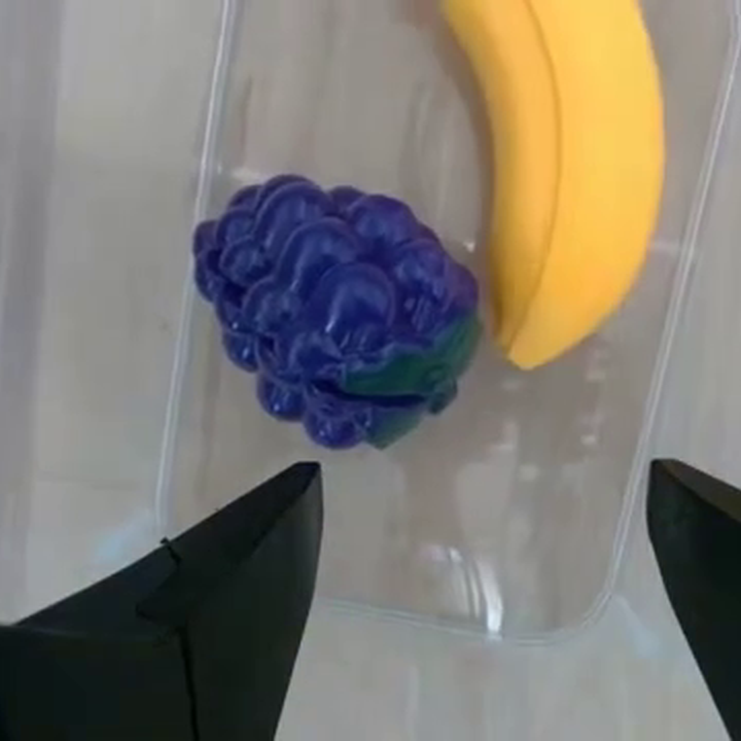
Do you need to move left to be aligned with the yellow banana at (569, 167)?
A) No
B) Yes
A
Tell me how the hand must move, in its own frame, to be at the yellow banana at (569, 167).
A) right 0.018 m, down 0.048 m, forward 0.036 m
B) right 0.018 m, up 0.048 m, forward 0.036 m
B
